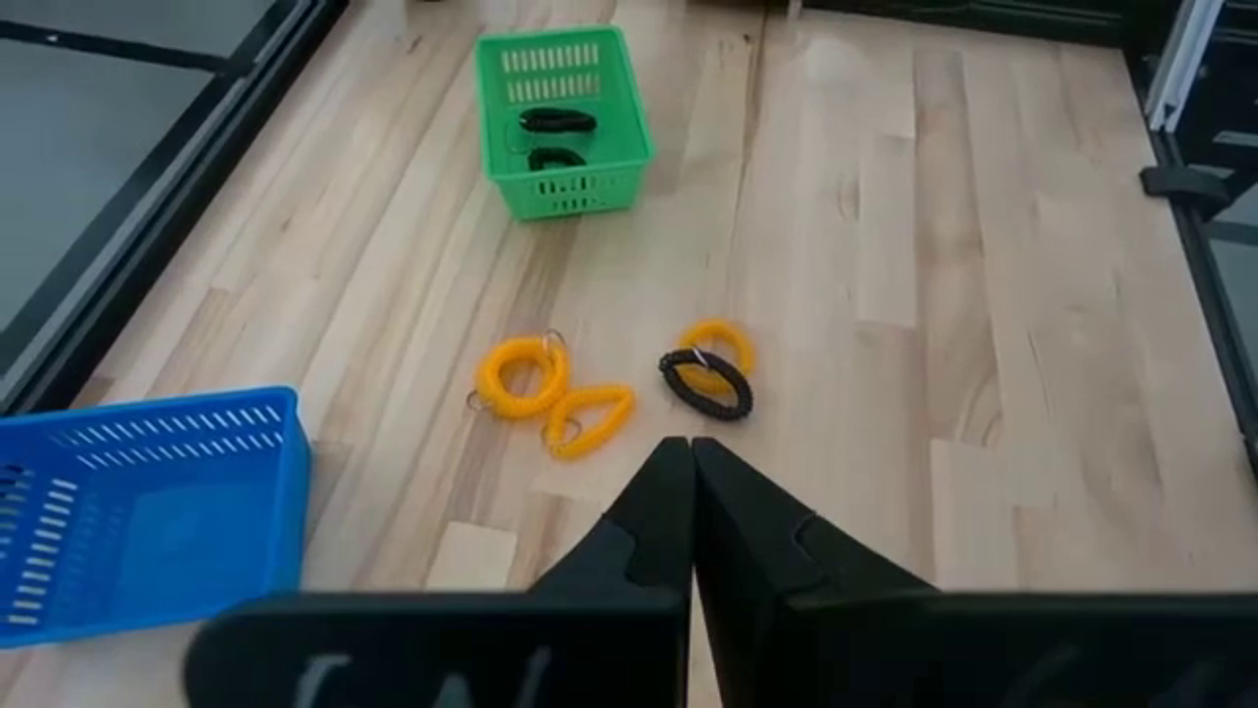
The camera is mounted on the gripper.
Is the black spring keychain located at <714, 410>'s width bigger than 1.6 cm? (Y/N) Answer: Y.
